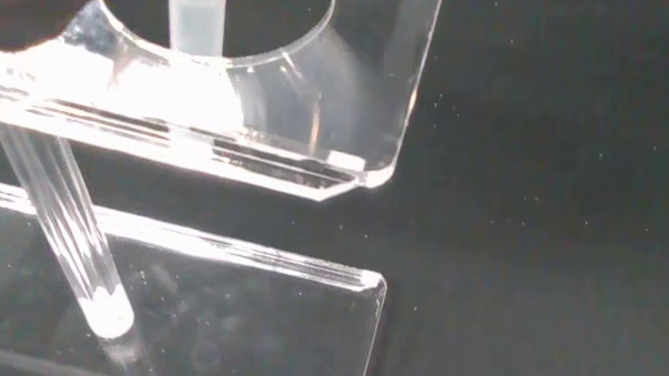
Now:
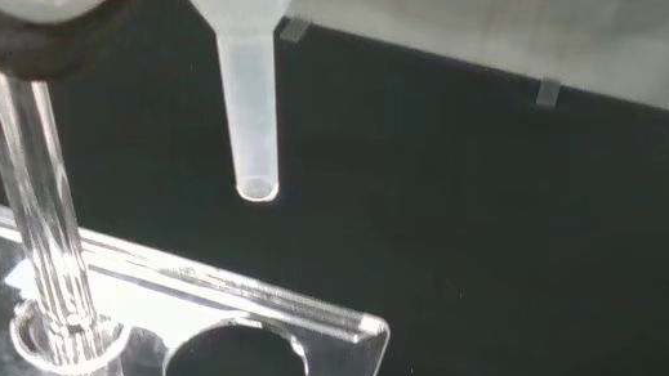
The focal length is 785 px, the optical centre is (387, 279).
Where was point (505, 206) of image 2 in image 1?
out of view
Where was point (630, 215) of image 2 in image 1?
out of view
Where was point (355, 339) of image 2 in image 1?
out of view
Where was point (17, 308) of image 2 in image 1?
out of view
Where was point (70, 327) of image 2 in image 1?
out of view
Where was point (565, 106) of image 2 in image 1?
out of view
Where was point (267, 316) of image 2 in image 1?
out of view
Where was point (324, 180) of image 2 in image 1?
out of view
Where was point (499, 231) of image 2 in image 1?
out of view
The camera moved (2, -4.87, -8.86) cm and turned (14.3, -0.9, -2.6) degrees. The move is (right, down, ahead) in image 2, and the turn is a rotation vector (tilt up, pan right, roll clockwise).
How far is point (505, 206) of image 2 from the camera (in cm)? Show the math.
In image 1: out of view, so can't triangulate
Depth by eye ~ 60.8 cm
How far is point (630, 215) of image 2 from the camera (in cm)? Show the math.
In image 1: out of view, so can't triangulate
Depth by eye ~ 61.9 cm
